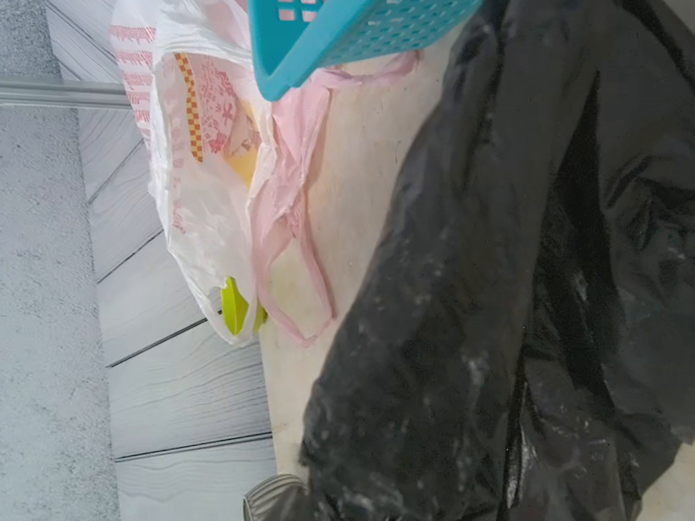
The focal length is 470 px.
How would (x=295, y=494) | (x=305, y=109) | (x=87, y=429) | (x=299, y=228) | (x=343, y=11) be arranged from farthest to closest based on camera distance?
1. (x=87, y=429)
2. (x=299, y=228)
3. (x=305, y=109)
4. (x=343, y=11)
5. (x=295, y=494)

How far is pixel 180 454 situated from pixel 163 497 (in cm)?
5.6

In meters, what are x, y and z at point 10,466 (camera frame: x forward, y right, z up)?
(0.718, -0.425, -0.244)

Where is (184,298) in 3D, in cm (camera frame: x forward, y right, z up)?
(83.5, -25.6, -5.5)

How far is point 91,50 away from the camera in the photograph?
2.474ft

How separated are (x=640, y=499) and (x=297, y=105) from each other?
1.323 feet

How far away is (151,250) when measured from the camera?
0.83 metres

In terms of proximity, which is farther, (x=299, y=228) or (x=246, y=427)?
(x=246, y=427)

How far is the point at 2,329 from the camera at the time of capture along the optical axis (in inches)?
29.26

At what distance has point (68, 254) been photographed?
0.79 meters

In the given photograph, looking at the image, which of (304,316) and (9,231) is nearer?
(304,316)

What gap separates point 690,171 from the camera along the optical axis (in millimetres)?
122

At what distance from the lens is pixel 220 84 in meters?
0.49

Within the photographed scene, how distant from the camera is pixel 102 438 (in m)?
0.76

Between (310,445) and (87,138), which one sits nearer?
(310,445)

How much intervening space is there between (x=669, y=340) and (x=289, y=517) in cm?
11.8

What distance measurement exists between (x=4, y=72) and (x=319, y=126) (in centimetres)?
57.5

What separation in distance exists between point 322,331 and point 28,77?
611 millimetres

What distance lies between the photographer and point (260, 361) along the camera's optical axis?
0.86m

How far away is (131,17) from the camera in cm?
46.9

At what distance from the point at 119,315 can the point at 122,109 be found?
1.048 feet

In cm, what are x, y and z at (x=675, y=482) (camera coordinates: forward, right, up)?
(17.4, 13.2, -8.3)

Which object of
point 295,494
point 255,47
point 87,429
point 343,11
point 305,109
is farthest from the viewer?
point 87,429
